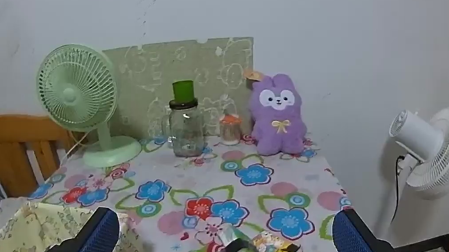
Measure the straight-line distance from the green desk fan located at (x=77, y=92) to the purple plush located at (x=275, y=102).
48 cm
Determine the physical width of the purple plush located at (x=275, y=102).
12 cm
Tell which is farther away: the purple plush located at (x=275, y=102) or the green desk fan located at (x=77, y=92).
the purple plush
